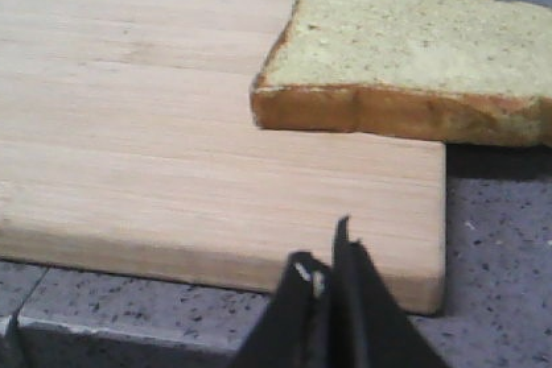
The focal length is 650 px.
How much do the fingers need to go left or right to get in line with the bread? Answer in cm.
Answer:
right: 4.5 cm
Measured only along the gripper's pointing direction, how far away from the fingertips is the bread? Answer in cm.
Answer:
15.4 cm
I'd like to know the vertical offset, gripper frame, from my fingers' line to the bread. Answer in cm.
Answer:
up: 0.1 cm
